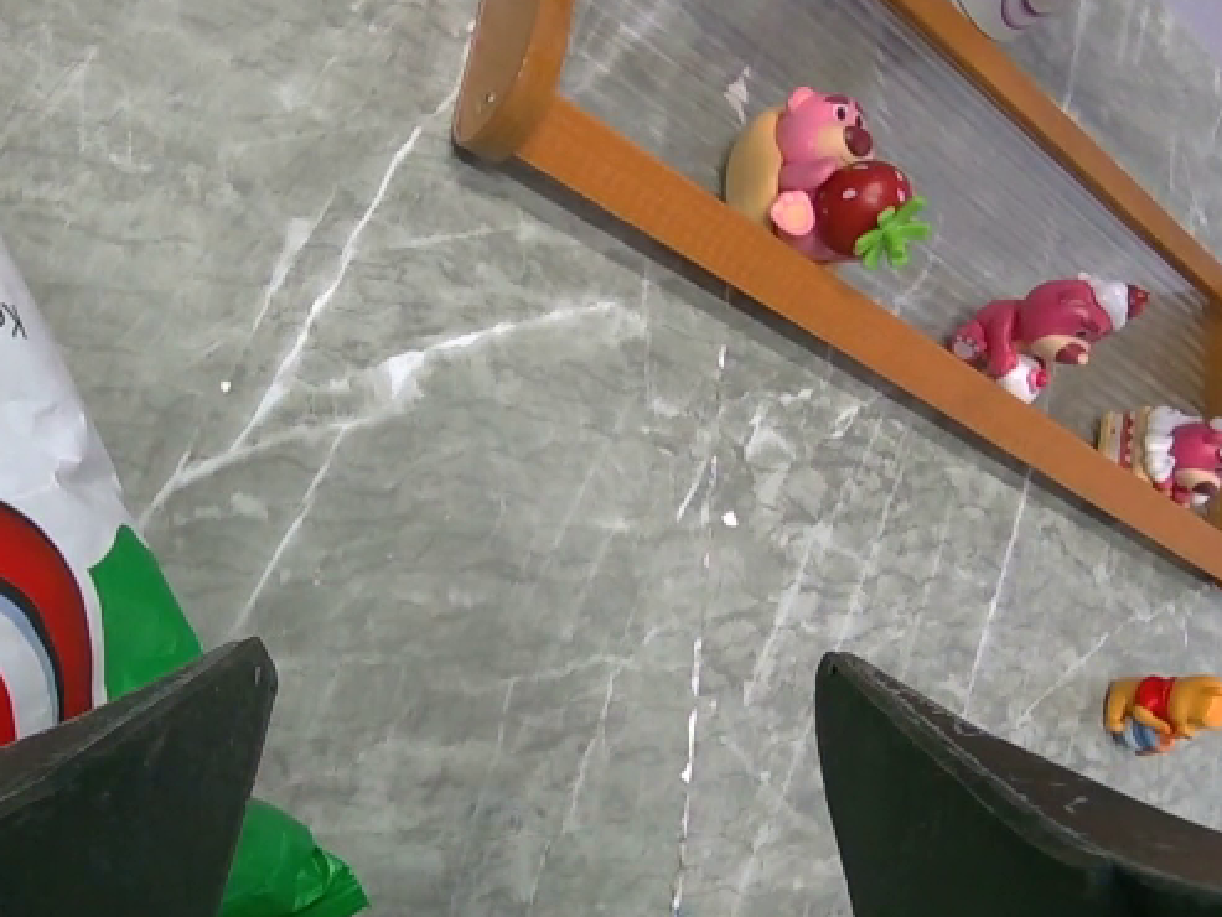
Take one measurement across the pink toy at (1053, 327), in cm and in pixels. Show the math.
True size ≈ 3.5 cm
Opposite edges: (1029, 293), (1079, 364)
Size in the image = √((1079 - 1029)² + (364 - 293)²) = 87 px
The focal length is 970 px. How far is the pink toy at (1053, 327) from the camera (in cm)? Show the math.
Distance = focal length · true size / size in the image = 970 · 3.5 / 87 = 39.0 cm
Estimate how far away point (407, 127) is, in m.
0.272
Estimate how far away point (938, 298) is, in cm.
41.4
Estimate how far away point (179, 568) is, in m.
0.219
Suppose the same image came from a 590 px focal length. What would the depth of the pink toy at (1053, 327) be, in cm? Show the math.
Distance = focal length · true size / size in the image = 590 · 3.5 / 87 = 23.7 cm
